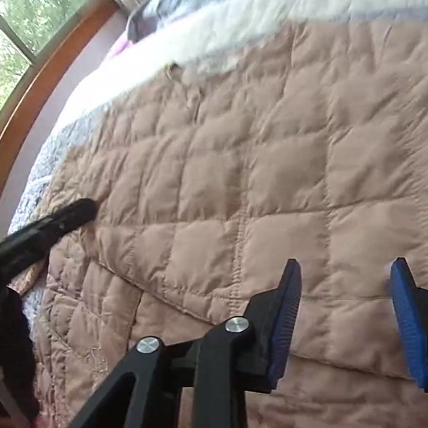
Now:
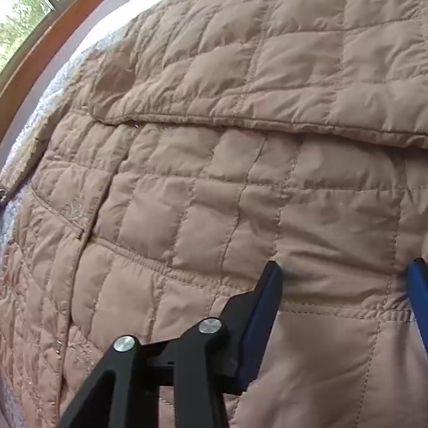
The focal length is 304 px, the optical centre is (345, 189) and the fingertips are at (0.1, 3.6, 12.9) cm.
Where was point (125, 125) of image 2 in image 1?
[122, 280]
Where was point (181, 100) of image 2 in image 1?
[174, 289]
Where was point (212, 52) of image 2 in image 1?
[193, 228]
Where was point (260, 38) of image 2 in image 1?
[240, 217]
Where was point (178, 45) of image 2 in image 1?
[155, 201]
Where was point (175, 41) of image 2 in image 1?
[150, 190]
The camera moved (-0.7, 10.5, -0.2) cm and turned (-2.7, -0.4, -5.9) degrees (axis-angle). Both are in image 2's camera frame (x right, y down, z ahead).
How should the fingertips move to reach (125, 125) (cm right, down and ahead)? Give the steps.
Match in image 1: (122, 280)
Lens distortion: too large to triangulate
Depth ~ 20.7 cm
Right of the camera ~ -18.8 cm
Down from the camera ~ -5.4 cm
Offset = (right, down, depth) - fingertips = (-18.8, -5.4, 20.7) - (0.1, 3.6, 12.9) = (-18.9, -9.0, 7.8) cm
If I closed now, would that point be between the fingertips? no
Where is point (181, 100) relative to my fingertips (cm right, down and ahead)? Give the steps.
Match in image 1: (174, 289)
Lens distortion: too large to triangulate
Depth ~ 17.7 cm
Right of the camera ~ -11.0 cm
Down from the camera ~ -6.0 cm
Offset = (right, down, depth) - fingertips = (-11.0, -6.0, 17.7) - (0.1, 3.6, 12.9) = (-11.1, -9.6, 4.8) cm
If I closed now, would that point be between the fingertips? no
